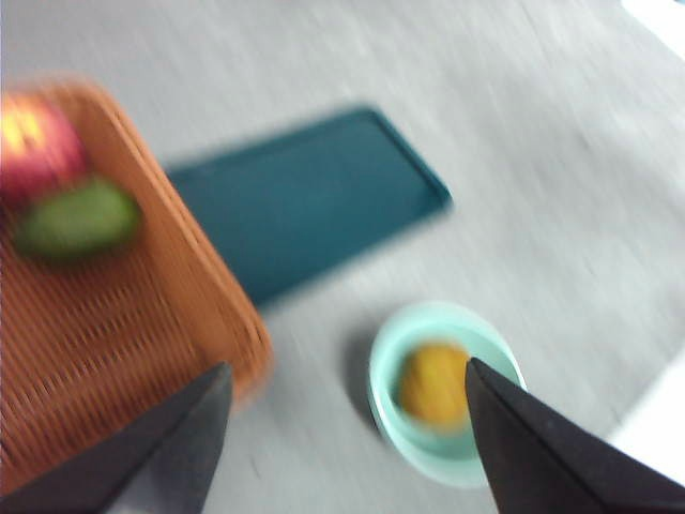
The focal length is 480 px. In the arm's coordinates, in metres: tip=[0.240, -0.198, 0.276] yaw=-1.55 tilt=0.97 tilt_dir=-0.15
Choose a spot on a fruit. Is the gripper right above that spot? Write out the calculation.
Fruit: pixel (87, 220)
Spot straight below the gripper: (264, 507)
Error right in the picture: about -0.140 m
Error up in the picture: about 0.162 m
Picture right, in the arm's axes = (cos(yaw), sin(yaw)) = (cos(-1.55), sin(-1.55)) = (0.021, -1.000)
Picture up, in the arm's axes = (-sin(yaw), cos(yaw)) = (1.000, 0.021)
Move = error right * picture right + error up * picture up = -0.140 * (0.021, -1.000) + 0.162 * (1.000, 0.021) = (0.159, 0.143) m
Target = tip + move = (0.240, -0.198) + (0.159, 0.143) = (0.399, -0.055) m
Length of the move = sqrt(0.159^2 + 0.143^2) = 0.214 m
Lined up (within 0.02 m)? 0.214 >= 0.02, so no
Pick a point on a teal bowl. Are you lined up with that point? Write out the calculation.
Teal bowl: pixel (445, 457)
Spot straight below the gripper: (264, 507)
Error right in the picture: about 0.129 m
Error up in the picture: about 0.034 m
Picture right, in the arm's axes = (cos(yaw), sin(yaw)) = (cos(-1.55), sin(-1.55)) = (0.021, -1.000)
Picture up, in the arm's axes = (-sin(yaw), cos(yaw)) = (1.000, 0.021)
Move = error right * picture right + error up * picture up = 0.129 * (0.021, -1.000) + 0.034 * (1.000, 0.021) = (0.037, -0.128) m
Target = tip + move = (0.240, -0.198) + (0.037, -0.128) = (0.277, -0.326) m
Length of the move = sqrt(0.037^2 + (-0.128)^2) = 0.133 m
Lined up (within 0.02 m)? 0.133 >= 0.02, so no
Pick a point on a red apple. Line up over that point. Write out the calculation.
Red apple: pixel (44, 155)
Spot straight below the gripper: (264, 507)
Error right in the picture: about -0.173 m
Error up in the picture: about 0.198 m
Picture right, in the arm's axes = (cos(yaw), sin(yaw)) = (cos(-1.55), sin(-1.55)) = (0.021, -1.000)
Picture up, in the arm's axes = (-sin(yaw), cos(yaw)) = (1.000, 0.021)
Move = error right * picture right + error up * picture up = -0.173 * (0.021, -1.000) + 0.198 * (1.000, 0.021) = (0.194, 0.177) m
Target = tip + move = (0.240, -0.198) + (0.194, 0.177) = (0.434, -0.021) m
Length of the move = sqrt(0.194^2 + 0.177^2) = 0.263 m
Already lined up (within 0.02 m)? 0.263 >= 0.02, so no
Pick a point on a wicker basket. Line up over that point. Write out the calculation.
Wicker basket: pixel (103, 336)
Spot straight below the gripper: (264, 507)
Error right in the picture: about -0.123 m
Error up in the picture: about 0.102 m
Picture right, in the arm's axes = (cos(yaw), sin(yaw)) = (cos(-1.55), sin(-1.55)) = (0.021, -1.000)
Picture up, in the arm's axes = (-sin(yaw), cos(yaw)) = (1.000, 0.021)
Move = error right * picture right + error up * picture up = -0.123 * (0.021, -1.000) + 0.102 * (1.000, 0.021) = (0.099, 0.125) m
Target = tip + move = (0.240, -0.198) + (0.099, 0.125) = (0.339, -0.073) m
Length of the move = sqrt(0.099^2 + 0.125^2) = 0.159 m
Already lined up (within 0.02 m)? 0.159 >= 0.02, so no
